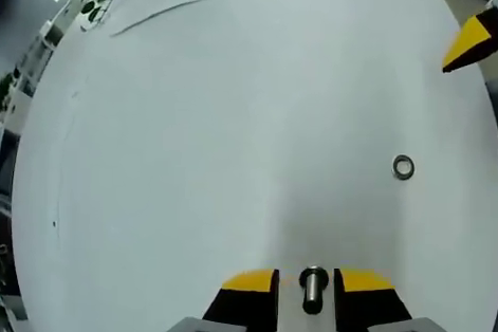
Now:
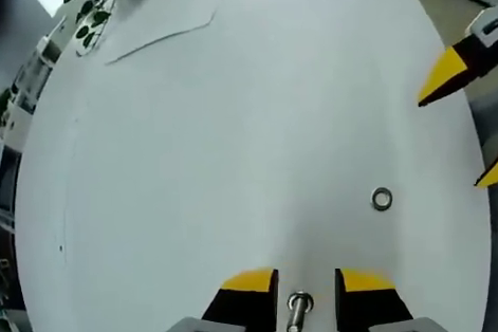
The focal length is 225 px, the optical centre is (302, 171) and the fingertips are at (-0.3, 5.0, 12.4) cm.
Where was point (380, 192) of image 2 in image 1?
[401, 160]
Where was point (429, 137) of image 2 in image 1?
[448, 111]
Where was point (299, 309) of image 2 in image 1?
[314, 284]
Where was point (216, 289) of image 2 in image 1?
[217, 289]
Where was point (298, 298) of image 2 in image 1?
[311, 274]
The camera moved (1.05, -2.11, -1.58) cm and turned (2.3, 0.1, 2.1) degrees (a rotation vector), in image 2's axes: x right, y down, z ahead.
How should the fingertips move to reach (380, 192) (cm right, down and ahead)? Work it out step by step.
Match in image 1: (401, 160)
Lens distortion: small
Corrected for the turn = (401, 160) rotated by (-2.3, -0.1, -2.1) degrees = (400, 165)
Shift in y = 165 - 192 = -27 px
Pixels from centre = 165 - 171 = -6 px
Depth = (focal length * move down - pixels from centre * move ahead) / shift = (225 * (-2.11) - (-6) * (-1.58)) / (-27) = (-474.75 - 9.48) / (-27) = -484.23 / (-27) = 17.9 cm
Right of the camera: about 6.5 cm
Down from the camera: about 1.8 cm
Offset = (right, down, depth) - fingertips = (6.5, 1.8, 17.9) - (-0.3, 5.0, 12.4) = (6.8, -3.2, 5.5) cm
Between the fingers? no
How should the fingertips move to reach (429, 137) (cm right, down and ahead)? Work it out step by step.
Match in image 1: (448, 111)
Lens distortion: too large to triangulate
Estimated depth: about 19.1 cm
Right of the camera: about 12.3 cm
Down from the camera: about -3.2 cm
Offset = (right, down, depth) - fingertips = (12.3, -3.2, 19.1) - (-0.3, 5.0, 12.4) = (12.6, -8.2, 6.7) cm
Between the fingers? no
